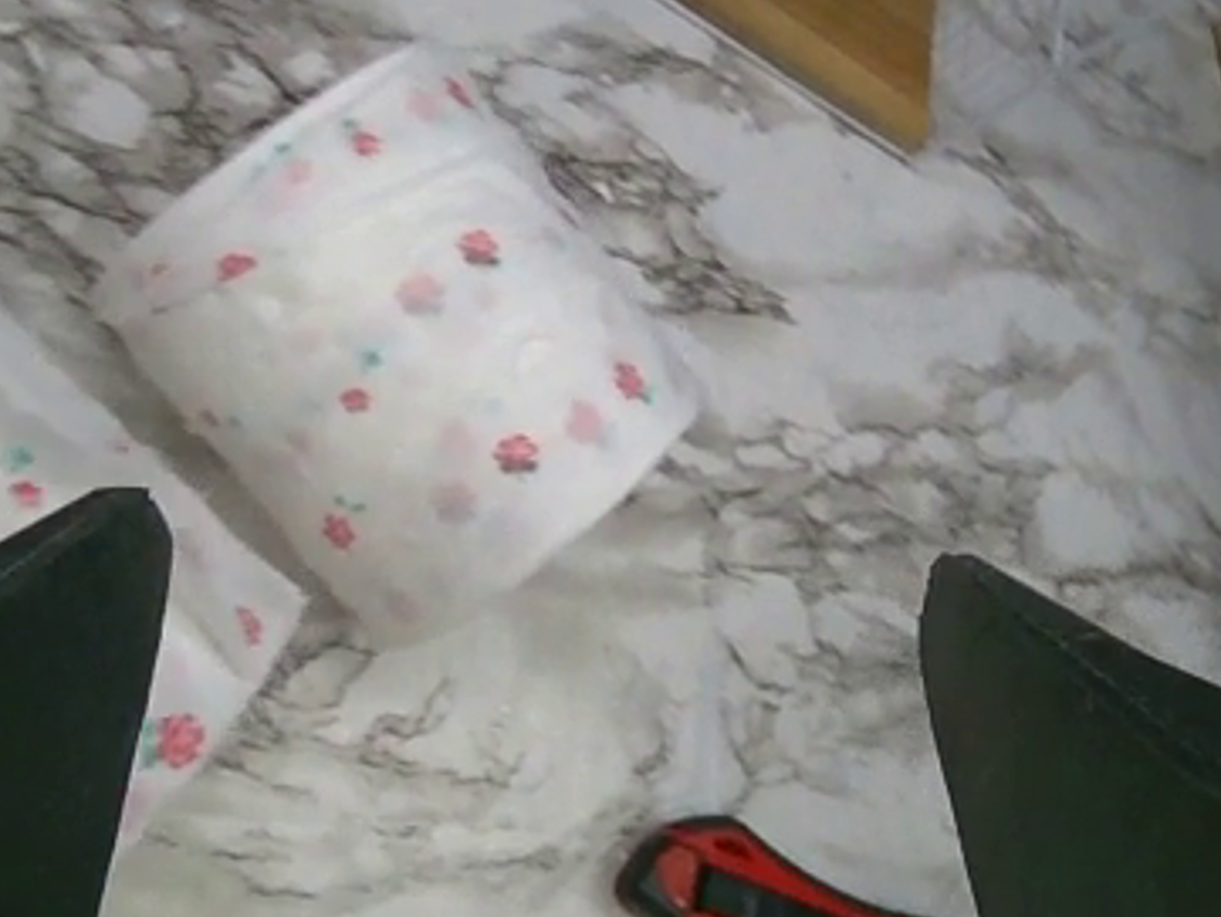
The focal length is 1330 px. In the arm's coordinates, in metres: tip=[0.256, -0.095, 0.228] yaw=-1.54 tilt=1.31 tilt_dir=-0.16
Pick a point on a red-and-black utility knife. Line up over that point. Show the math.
Red-and-black utility knife: at (698, 881)
Going straight down, the gripper lands at: (197, 721)
Error right in the picture ≈ 0.182 m
Error up in the picture ≈ -0.021 m
Picture right, in the arm's axes = (cos(yaw), sin(yaw)) = (cos(-1.54), sin(-1.54)) = (0.031, -1.000)
Picture up, in the arm's axes = (-sin(yaw), cos(yaw)) = (1.000, 0.031)
Move = error right × picture right + error up × picture up = 0.182 × (0.031, -1.000) + (-0.021) × (1.000, 0.031) = (-0.015, -0.183) m
Goal = tip + move = (0.256, -0.095) + (-0.015, -0.183) = (0.241, -0.278) m
Length of the move = √((-0.015)² + (-0.183)²) = 0.184 m
Lined up before the move (within 0.02 m)? 0.184 ≥ 0.02, so no
